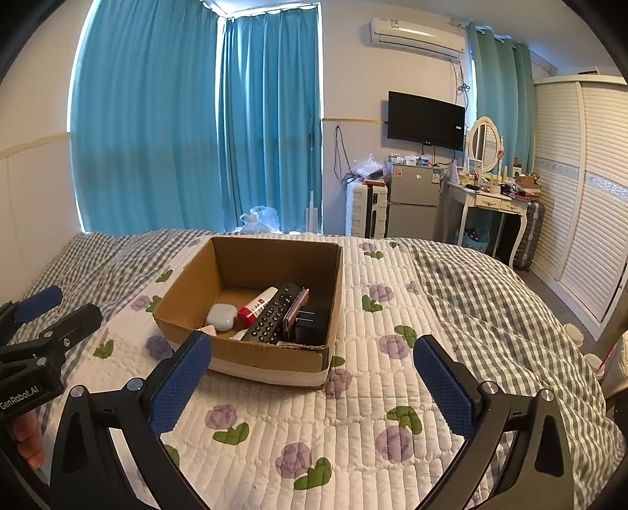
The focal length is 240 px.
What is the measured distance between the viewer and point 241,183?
210.8 cm

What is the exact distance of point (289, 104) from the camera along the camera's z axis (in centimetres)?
177.1

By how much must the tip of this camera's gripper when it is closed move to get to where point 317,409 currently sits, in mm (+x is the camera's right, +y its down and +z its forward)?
(2, 133, 117)

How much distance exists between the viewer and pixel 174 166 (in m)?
1.283

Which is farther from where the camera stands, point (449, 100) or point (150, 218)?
point (449, 100)

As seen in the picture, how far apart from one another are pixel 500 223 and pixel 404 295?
86.14 inches

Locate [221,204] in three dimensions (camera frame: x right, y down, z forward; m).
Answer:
(-0.856, -0.550, 2.068)

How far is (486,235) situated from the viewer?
69.12 inches

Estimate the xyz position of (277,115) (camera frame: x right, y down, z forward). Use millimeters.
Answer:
(-333, -1313, 1830)

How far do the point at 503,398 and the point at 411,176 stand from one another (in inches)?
70.57

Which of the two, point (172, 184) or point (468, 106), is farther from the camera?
point (468, 106)

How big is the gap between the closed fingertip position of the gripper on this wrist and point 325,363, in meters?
0.127

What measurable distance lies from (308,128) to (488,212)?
1819 mm

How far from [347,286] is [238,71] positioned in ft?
7.507

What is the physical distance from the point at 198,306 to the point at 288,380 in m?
0.191

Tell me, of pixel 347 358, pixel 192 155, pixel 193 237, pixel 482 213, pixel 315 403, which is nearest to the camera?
pixel 315 403

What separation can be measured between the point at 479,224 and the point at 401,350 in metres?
2.121

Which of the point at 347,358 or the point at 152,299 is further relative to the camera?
the point at 152,299

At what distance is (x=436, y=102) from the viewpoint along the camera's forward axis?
1.512 m

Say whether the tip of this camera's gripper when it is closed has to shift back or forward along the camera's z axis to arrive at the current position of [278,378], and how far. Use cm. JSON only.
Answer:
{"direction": "forward", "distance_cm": 13.0}

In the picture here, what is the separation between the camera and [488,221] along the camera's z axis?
1828 millimetres

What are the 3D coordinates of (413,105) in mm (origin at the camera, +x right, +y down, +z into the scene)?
(806, -1308, 1559)

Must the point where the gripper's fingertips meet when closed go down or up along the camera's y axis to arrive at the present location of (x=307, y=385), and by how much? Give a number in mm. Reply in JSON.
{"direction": "down", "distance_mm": 107}

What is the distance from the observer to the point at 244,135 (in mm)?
1908

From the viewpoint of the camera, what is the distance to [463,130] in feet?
5.191

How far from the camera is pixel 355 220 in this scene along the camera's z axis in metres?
1.750

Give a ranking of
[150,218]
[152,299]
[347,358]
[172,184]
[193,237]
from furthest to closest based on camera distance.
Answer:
[172,184] > [150,218] > [193,237] > [152,299] > [347,358]
